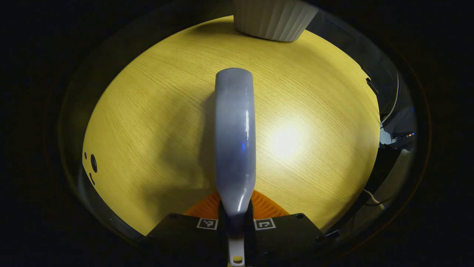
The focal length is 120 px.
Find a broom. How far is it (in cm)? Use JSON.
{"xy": [235, 137], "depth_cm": 8.7}
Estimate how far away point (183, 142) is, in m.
0.117
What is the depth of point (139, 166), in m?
0.112
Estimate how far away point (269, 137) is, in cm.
12.4
